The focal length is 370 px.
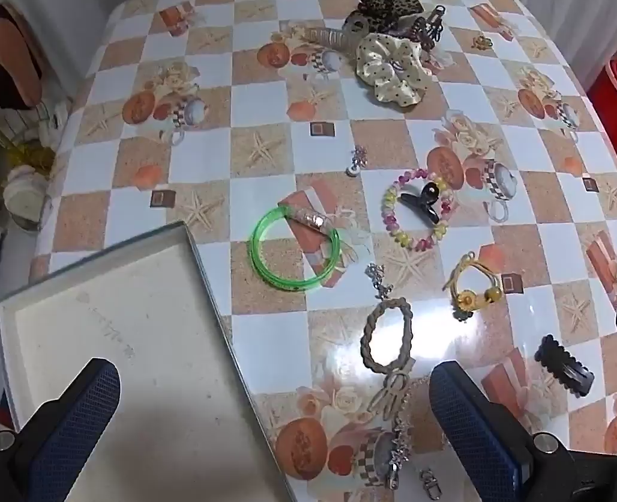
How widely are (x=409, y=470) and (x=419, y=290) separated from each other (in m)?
0.156

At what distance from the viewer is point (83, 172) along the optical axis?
0.343 metres

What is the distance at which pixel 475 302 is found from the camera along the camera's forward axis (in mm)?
314

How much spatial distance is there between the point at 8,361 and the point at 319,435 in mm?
283

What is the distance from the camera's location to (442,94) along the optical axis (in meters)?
0.402

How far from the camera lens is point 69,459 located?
70mm

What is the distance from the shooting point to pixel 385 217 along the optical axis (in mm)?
340

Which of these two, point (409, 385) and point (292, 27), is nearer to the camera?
point (409, 385)

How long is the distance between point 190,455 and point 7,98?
80.7cm

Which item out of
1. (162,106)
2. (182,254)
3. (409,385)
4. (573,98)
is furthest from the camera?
(573,98)

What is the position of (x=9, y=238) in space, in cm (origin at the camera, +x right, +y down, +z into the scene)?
(-92.8, -4.3, 88.6)

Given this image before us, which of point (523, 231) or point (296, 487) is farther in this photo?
point (523, 231)

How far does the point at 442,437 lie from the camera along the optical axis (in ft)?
0.892

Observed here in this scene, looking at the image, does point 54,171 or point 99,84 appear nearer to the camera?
point 54,171

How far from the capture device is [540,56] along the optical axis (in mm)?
445

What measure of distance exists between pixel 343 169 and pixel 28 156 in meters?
1.006

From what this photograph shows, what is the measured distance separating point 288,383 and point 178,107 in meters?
0.312

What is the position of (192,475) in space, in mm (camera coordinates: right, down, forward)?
(-89, 180, 248)

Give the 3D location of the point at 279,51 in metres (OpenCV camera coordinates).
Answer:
(-0.032, -0.250, 0.418)

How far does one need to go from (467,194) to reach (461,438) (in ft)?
1.023

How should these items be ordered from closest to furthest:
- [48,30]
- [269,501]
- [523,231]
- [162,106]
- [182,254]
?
[269,501] < [182,254] < [523,231] < [162,106] < [48,30]

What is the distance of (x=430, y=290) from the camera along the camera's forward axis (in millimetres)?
317

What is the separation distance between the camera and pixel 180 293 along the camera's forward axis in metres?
0.300
